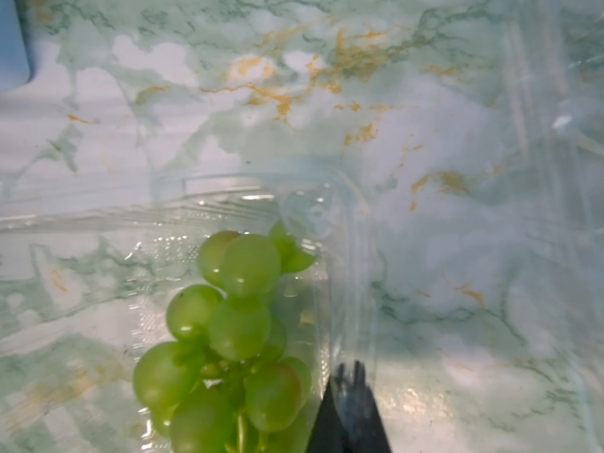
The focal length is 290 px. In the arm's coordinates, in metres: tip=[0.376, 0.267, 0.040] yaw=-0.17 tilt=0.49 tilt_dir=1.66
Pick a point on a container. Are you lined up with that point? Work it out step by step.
Container: pixel (43, 284)
Going straight down, the gripper lands at: (348, 343)
Error right in the image ≈ -0.149 m
Error up in the image ≈ 0.017 m
Image right, in the arm's axes = (cos(yaw), sin(yaw)) = (cos(-0.17), sin(-0.17)) = (0.986, -0.169)
Image up, in the arm's axes = (-sin(yaw), cos(yaw)) = (0.169, 0.986)
Move = error right × image right + error up × image up = -0.149 × (0.986, -0.169) + 0.017 × (0.169, 0.986) = (-0.144, 0.042) m
Target = tip + move = (0.376, 0.267) + (-0.144, 0.042) = (0.232, 0.309) m
Distance to move = √((-0.144)² + 0.042²) = 0.150 m
Lined up (within 0.02 m)? 0.150 ≥ 0.02, so no
